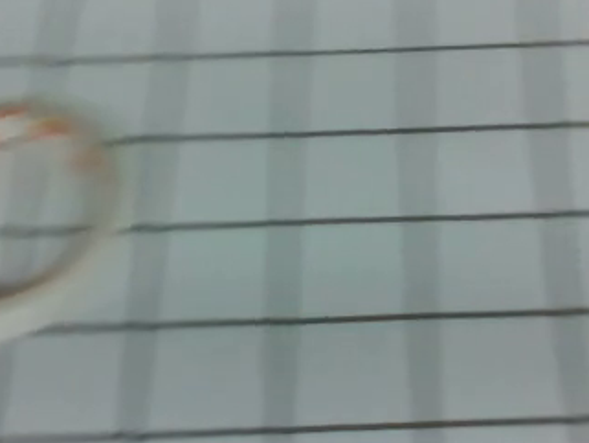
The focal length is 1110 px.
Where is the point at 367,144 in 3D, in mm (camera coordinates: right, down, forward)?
(28, -29, 423)

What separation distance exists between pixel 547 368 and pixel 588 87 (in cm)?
12.3

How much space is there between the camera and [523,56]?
0.448 meters

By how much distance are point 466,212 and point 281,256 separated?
70 mm

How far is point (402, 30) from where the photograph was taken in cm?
45.5

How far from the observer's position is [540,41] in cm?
45.2

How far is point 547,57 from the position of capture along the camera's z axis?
0.448 metres

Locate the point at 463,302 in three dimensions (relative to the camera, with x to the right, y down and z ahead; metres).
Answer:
(0.058, 0.028, 0.387)

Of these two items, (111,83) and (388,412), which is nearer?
(388,412)

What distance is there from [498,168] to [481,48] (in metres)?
0.058

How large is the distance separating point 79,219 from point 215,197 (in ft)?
0.166

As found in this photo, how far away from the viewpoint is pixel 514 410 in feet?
1.197

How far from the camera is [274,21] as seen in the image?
0.458 meters

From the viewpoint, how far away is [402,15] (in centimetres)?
46.0

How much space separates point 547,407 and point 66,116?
204mm

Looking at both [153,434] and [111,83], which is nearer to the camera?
[153,434]

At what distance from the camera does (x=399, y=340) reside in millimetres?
378

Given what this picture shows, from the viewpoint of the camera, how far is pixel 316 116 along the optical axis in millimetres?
431

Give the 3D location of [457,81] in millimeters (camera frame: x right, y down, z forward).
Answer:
(63, -54, 441)

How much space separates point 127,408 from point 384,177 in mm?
129

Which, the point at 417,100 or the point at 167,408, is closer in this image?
the point at 167,408
